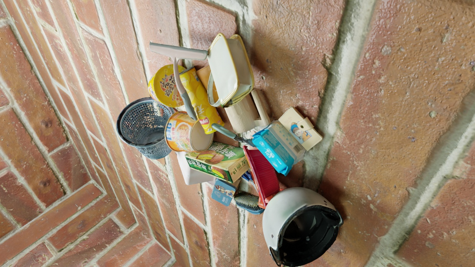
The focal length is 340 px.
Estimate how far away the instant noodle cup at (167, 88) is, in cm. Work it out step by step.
Edges: (164, 65), (175, 107)
True span across the line of sight ~ 14.5 cm
Span in pixels = sqrt((175 - 164)**2 + (107 - 65)**2) = 43 px
Distance from the camera = focal length * true span / span in pixels = 340 * 14.5 / 43 = 114.7 cm
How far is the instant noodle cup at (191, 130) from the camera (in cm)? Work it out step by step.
Edges: (164, 134), (213, 134)
True span across the line of sight ~ 17.2 cm
Span in pixels = 213 - 164 = 49 px
Distance from the camera = focal length * true span / span in pixels = 340 * 17.2 / 49 = 119.3 cm
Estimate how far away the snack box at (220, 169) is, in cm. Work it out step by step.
Edges: (186, 152), (245, 172)
True span across the line of sight ~ 21.6 cm
Span in pixels = sqrt((245 - 186)**2 + (172 - 152)**2) = 62 px
Distance from the camera = focal length * true span / span in pixels = 340 * 21.6 / 62 = 118.5 cm
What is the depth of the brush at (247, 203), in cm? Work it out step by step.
Edges: (235, 195), (264, 210)
True span across the line of sight ~ 12.0 cm
Span in pixels = sqrt((264 - 235)**2 + (210 - 195)**2) = 33 px
Distance from the camera = focal length * true span / span in pixels = 340 * 12.0 / 33 = 123.6 cm
